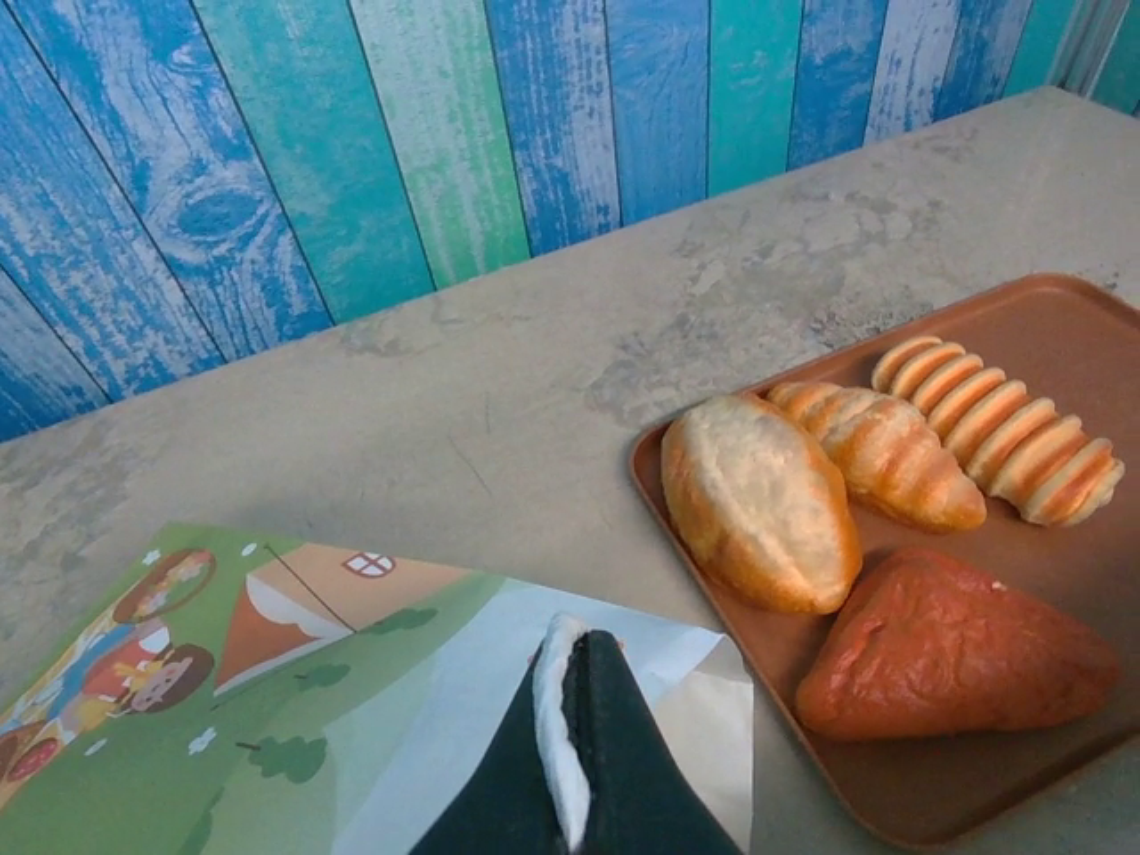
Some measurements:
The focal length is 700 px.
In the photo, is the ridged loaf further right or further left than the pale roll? right
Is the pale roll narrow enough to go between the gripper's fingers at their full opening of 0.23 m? yes
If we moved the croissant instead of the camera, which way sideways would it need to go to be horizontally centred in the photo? left
